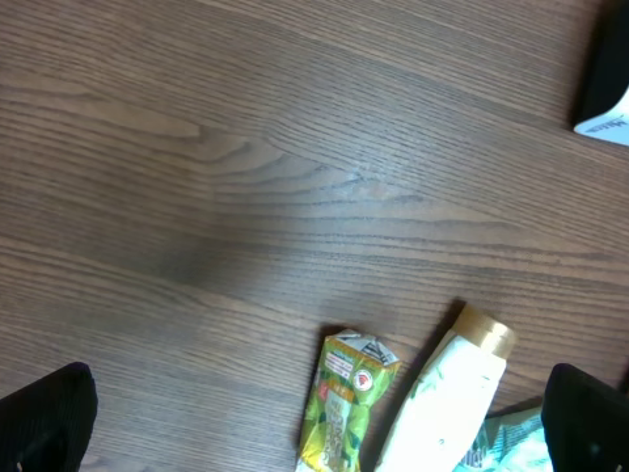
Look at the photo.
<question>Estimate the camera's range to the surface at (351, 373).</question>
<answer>31 cm.</answer>
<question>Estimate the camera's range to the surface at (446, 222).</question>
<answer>36 cm.</answer>
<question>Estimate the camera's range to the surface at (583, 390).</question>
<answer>8 cm.</answer>
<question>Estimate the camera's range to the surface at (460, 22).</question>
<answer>34 cm.</answer>
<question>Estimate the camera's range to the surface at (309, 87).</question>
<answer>33 cm.</answer>
